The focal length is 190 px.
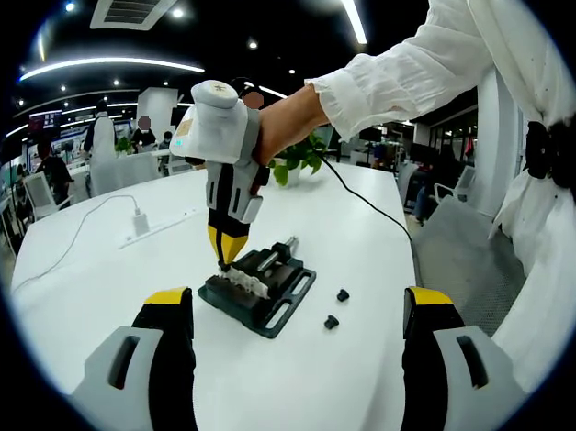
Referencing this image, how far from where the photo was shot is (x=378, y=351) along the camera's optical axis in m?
0.18

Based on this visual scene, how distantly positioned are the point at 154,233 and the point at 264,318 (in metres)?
0.36

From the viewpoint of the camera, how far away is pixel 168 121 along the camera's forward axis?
4745 millimetres

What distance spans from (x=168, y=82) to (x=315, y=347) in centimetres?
690.9

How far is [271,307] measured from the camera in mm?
246

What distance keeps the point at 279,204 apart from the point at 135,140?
4437 mm

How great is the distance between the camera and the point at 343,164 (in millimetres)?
1764

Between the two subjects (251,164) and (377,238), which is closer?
(251,164)

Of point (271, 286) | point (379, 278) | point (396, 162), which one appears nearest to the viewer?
point (271, 286)

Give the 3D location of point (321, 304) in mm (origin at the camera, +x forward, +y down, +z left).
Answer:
(265, 134, -48)

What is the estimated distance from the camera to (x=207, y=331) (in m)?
0.20

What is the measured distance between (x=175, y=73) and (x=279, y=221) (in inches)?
240.25

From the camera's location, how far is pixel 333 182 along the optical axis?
104.8 cm

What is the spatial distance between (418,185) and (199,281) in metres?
3.19

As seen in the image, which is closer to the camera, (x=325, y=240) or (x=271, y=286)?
(x=271, y=286)

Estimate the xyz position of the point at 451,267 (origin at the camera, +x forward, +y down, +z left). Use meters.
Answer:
(0.257, 0.101, -0.303)

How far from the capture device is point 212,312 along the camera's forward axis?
0.767 ft

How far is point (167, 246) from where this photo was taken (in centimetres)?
36.6

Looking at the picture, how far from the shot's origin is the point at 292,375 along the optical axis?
15.9 centimetres

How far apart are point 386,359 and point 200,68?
5724 mm

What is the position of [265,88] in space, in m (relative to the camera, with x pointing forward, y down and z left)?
(5.268, -4.084, 0.750)

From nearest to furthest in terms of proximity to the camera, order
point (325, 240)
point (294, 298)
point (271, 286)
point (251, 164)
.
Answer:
point (251, 164)
point (271, 286)
point (294, 298)
point (325, 240)

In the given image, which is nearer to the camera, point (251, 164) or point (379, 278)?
point (251, 164)
